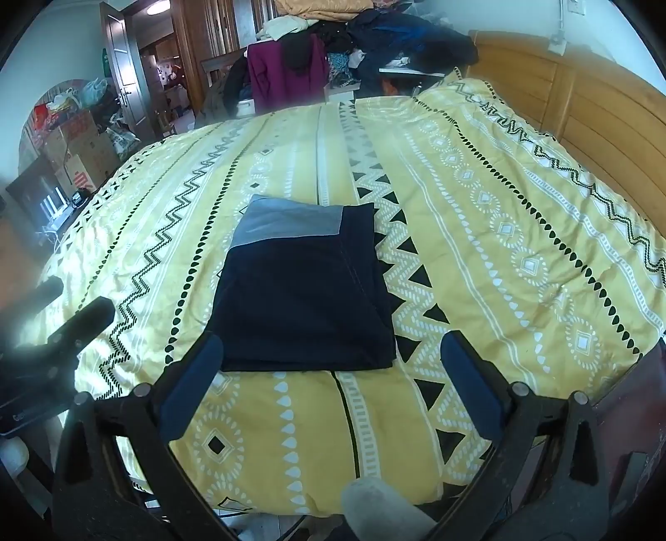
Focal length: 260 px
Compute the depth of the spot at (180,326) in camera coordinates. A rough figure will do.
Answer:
0.35 m.
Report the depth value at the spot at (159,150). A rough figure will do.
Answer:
0.97 m.
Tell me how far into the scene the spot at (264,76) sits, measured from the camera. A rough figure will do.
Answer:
1.18 m.
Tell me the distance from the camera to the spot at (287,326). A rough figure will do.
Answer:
0.32 m.
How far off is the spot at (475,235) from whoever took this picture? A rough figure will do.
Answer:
0.43 m.
